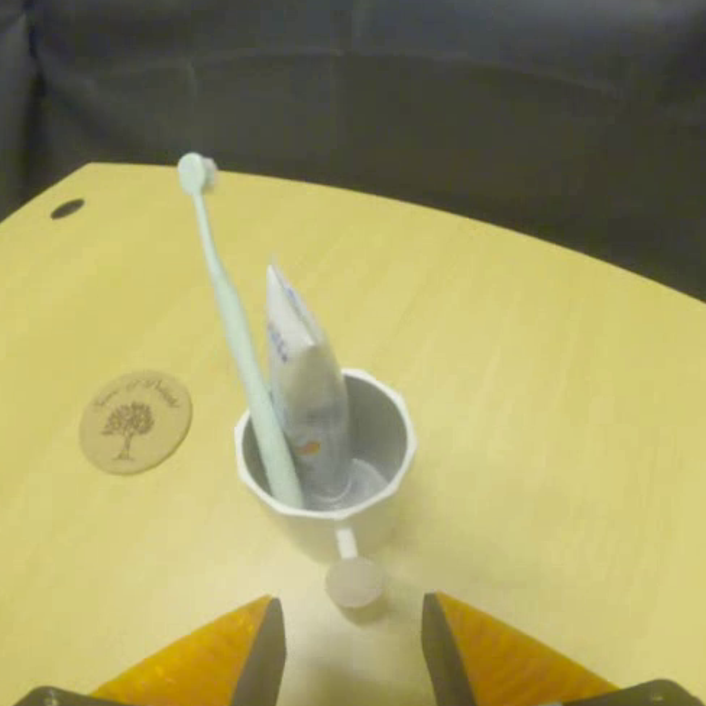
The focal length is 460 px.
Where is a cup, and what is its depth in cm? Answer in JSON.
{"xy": [349, 527], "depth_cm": 18.4}
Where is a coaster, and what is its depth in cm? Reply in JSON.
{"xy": [138, 415], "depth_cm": 32.4}
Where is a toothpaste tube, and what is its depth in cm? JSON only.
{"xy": [304, 368], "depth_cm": 16.3}
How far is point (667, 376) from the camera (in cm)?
34.1
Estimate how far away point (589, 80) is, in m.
0.33
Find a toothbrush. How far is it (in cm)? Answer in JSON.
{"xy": [285, 488], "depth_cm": 19.0}
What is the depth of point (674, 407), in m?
0.32
